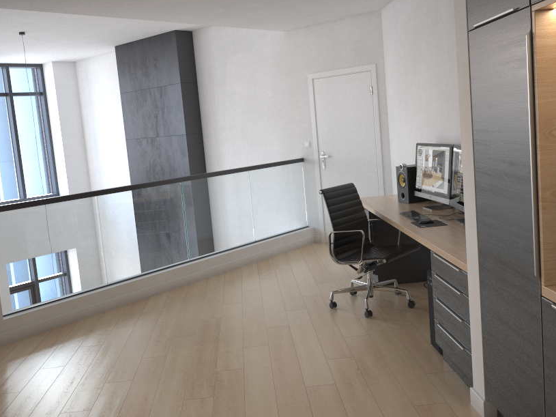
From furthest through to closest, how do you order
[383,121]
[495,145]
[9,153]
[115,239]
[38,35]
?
1. [9,153]
2. [38,35]
3. [383,121]
4. [115,239]
5. [495,145]

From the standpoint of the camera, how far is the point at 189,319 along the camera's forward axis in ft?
16.6

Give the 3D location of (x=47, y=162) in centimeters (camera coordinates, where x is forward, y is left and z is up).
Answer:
(1102, 423, 85)

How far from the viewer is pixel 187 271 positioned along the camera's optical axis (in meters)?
6.24

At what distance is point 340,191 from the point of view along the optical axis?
5.09m

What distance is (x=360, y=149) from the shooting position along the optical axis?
7.15 metres

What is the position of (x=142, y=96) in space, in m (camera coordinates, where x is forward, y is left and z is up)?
(9.20, 2.07, 1.71)

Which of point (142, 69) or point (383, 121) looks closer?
point (383, 121)

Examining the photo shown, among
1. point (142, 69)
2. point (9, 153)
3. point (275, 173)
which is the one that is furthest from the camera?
point (9, 153)

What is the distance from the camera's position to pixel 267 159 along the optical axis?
8.16 meters

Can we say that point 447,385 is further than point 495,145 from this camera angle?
Yes

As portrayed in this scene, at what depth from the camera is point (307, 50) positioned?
7424 mm

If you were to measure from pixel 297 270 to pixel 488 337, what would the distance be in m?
3.59

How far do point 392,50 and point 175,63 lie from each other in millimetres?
3495

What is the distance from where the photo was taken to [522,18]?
2.28 metres

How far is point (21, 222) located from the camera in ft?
16.4

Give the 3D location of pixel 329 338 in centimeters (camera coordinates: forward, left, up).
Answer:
(437, -37, -93)

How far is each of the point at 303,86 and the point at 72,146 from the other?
207 inches

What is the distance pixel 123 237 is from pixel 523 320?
408cm

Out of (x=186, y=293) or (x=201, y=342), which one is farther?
(x=186, y=293)

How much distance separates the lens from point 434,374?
363cm

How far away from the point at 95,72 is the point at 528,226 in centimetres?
941

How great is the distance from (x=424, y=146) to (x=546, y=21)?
9.66 feet
